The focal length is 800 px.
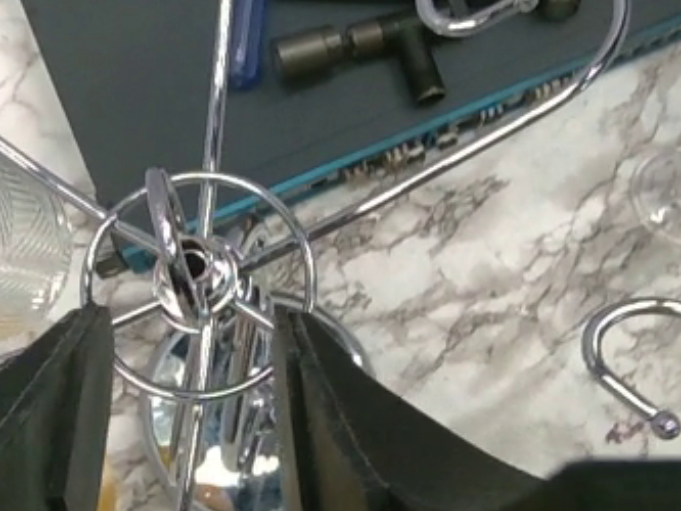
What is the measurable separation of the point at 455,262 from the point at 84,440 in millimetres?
430

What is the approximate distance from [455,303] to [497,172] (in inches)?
3.76

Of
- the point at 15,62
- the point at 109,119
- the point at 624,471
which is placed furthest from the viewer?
the point at 15,62

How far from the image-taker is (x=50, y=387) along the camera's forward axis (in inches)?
3.85

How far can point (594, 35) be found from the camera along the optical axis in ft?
1.755

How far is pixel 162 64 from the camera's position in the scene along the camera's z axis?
0.511m

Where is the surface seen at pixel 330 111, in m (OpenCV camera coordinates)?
(-0.007, -0.092, 0.510)

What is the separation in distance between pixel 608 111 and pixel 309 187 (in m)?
0.214

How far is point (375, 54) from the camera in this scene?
513 mm

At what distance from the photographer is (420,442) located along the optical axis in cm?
8.7

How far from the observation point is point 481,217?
54.3 centimetres

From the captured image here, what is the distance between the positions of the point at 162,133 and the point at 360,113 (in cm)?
12.6

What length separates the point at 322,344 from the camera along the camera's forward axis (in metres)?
0.122

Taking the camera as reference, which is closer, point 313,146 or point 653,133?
point 313,146

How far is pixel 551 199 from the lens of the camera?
549mm

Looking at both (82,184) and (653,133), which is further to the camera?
(653,133)

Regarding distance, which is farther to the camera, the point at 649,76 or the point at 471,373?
the point at 649,76

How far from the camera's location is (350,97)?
0.513 meters

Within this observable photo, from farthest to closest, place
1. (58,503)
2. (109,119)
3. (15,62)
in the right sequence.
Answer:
(15,62)
(109,119)
(58,503)

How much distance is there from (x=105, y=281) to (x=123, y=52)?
0.152 metres

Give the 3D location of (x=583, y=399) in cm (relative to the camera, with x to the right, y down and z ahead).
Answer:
(14.6, 8.7, 51.4)

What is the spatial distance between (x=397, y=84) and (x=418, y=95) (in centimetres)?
2.2

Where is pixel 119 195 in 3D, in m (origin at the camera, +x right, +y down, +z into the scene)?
(-0.137, -0.037, 0.484)
